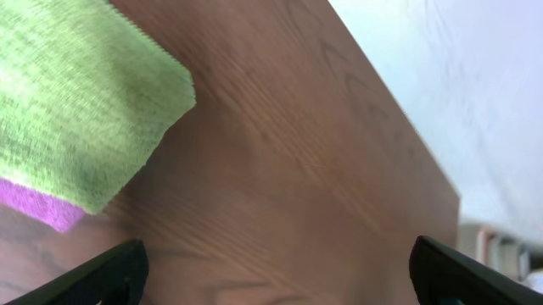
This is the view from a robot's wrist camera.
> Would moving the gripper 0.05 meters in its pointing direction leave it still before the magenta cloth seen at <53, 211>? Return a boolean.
true
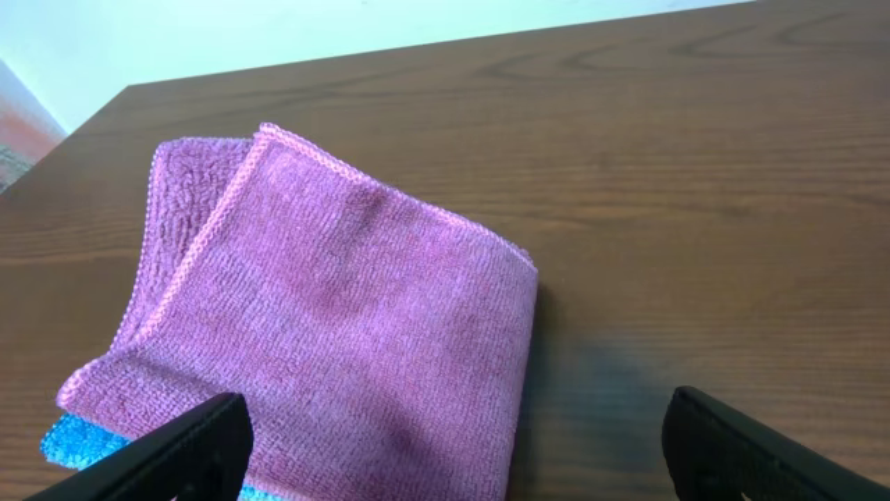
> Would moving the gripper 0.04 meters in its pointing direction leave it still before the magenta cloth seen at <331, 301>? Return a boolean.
true
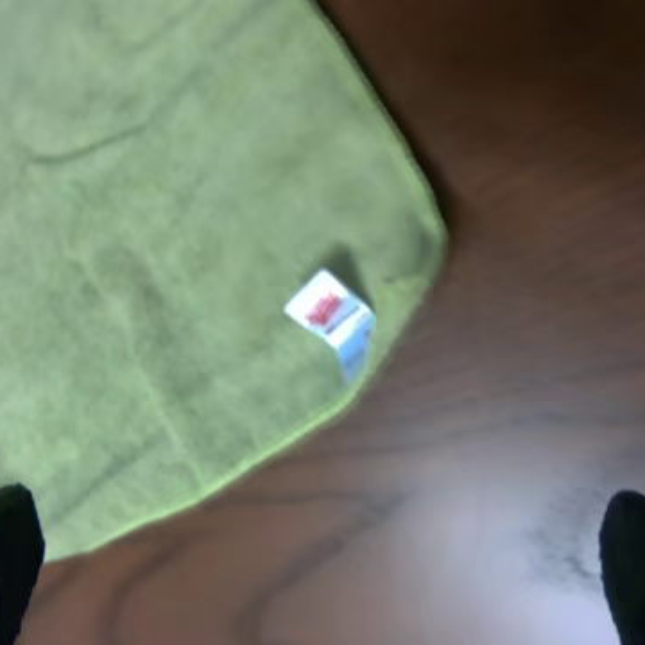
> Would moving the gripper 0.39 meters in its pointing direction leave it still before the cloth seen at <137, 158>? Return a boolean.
false
